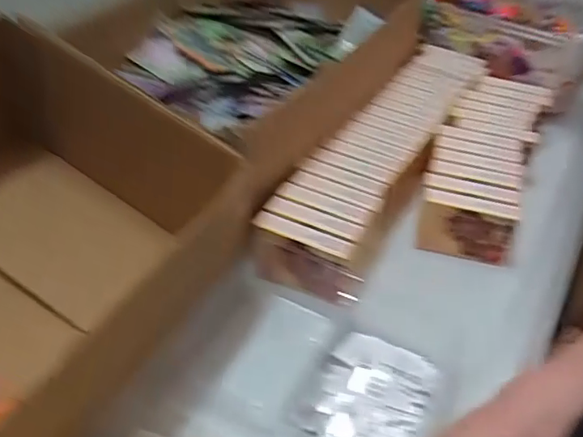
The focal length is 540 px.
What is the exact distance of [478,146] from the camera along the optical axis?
0.610m

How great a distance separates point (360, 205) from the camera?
1.724ft

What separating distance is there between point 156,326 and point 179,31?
0.421 m

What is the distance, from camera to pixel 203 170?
1.459 feet

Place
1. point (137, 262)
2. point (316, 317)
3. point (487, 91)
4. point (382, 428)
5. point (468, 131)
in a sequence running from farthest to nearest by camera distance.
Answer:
1. point (487, 91)
2. point (468, 131)
3. point (137, 262)
4. point (316, 317)
5. point (382, 428)

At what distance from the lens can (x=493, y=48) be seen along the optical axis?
2.503 feet

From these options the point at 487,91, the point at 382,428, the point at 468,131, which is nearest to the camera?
the point at 382,428

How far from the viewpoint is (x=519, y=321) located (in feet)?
1.928

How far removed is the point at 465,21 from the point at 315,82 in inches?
11.51

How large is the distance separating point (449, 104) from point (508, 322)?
26.7 cm

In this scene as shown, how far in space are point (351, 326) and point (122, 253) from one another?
0.830ft

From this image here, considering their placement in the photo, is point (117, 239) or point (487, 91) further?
point (487, 91)

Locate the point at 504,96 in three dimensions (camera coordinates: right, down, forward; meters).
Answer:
(0.268, -0.153, 0.685)

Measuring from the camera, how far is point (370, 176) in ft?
1.840

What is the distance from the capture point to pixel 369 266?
0.505 metres

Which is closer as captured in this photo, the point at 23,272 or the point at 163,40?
the point at 23,272

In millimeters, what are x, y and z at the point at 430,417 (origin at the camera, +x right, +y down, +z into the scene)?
(110, 158, 432)

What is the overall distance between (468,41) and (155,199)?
0.521m

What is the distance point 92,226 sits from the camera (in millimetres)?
572

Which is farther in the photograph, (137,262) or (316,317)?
(137,262)

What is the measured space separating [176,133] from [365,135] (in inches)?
9.31

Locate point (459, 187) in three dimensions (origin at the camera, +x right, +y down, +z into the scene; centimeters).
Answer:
(17.0, -3.2, 55.1)

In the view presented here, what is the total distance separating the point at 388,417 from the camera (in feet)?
1.401
